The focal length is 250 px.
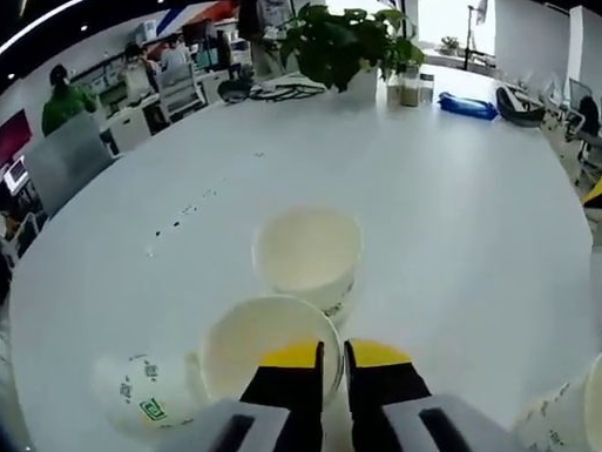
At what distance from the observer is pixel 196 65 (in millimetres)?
2964

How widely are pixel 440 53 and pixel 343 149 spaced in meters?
3.906

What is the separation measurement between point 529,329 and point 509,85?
4999 mm

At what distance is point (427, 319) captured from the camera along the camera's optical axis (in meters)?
0.181

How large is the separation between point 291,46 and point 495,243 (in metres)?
0.627

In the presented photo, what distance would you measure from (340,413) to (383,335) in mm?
74

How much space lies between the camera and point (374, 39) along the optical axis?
45.1 centimetres

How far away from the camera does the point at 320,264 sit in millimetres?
149

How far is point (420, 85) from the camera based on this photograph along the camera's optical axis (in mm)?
563

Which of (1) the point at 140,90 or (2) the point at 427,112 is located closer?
(2) the point at 427,112

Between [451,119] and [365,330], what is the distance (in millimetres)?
563

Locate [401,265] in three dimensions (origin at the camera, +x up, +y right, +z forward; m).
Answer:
(-0.040, 0.099, 0.228)

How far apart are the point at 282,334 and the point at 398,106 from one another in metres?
0.649

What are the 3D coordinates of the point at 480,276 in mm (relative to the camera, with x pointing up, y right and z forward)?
(-52, 178, 197)

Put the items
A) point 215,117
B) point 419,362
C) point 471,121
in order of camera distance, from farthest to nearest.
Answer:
1. point 215,117
2. point 471,121
3. point 419,362

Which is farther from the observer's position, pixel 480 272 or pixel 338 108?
pixel 338 108

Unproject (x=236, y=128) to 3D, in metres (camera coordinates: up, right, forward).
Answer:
(0.249, -0.172, 0.592)

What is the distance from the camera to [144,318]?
22.3cm

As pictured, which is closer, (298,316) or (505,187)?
(298,316)

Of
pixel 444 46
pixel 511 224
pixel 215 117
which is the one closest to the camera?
pixel 511 224

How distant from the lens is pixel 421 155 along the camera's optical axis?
1.226 feet

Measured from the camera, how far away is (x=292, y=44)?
20.30 inches

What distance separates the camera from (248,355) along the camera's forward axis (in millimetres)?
115
